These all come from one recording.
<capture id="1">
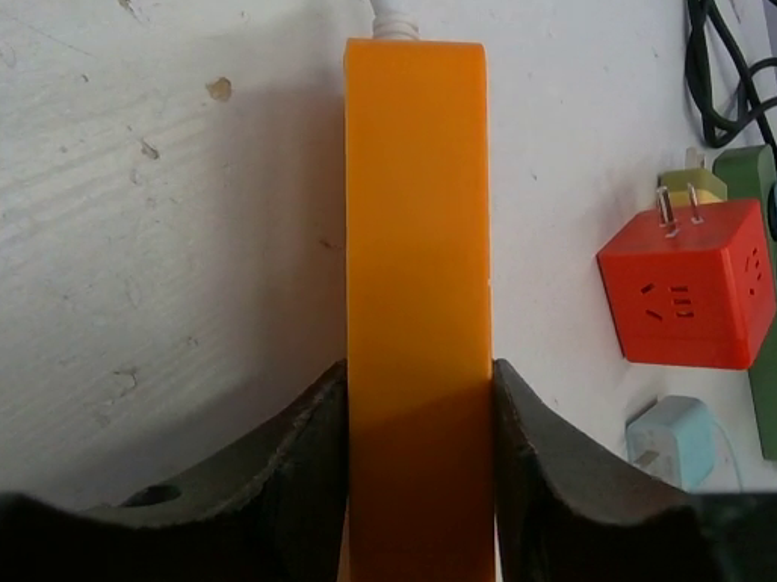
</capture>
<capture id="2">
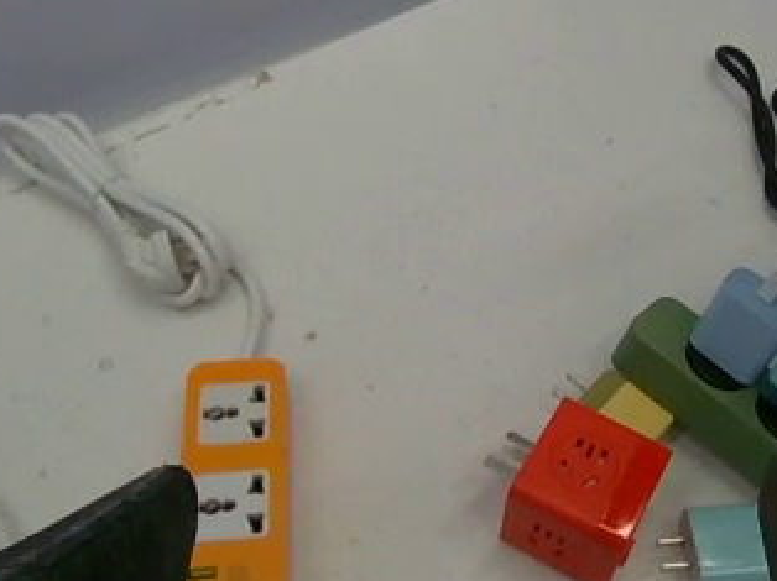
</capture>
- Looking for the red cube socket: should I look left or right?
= right
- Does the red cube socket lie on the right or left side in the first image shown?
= right
